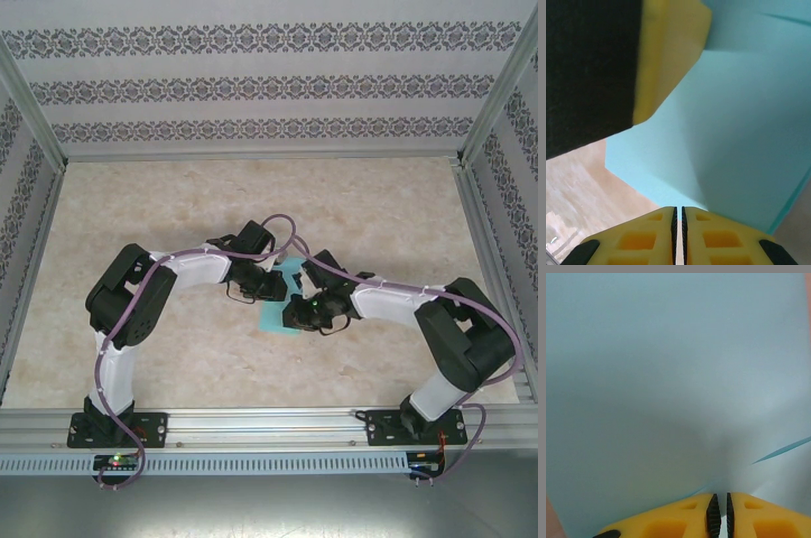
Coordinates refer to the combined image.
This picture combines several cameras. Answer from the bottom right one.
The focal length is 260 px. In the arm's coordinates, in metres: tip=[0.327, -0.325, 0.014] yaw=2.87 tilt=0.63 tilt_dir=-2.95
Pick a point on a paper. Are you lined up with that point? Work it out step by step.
Paper: pixel (663, 348)
Spot straight below the gripper: (719, 504)
Offset right in the picture ≈ -0.020 m
Offset up in the picture ≈ 0.055 m
Picture right, in the arm's axes = (cos(yaw), sin(yaw)) = (cos(2.87), sin(2.87)) = (-0.963, 0.268)
Picture up, in the arm's axes = (-sin(yaw), cos(yaw)) = (-0.268, -0.963)
Move = offset right * picture right + offset up * picture up = -0.020 * (-0.963, 0.268) + 0.055 * (-0.268, -0.963) = (0.005, -0.058) m
Target = tip + move = (0.327, -0.325) + (0.005, -0.058) = (0.332, -0.383) m
Distance to move = sqrt(0.005^2 + (-0.058)^2) = 0.058 m
Lined up (within 0.02 m)? 0.058 >= 0.02, so no
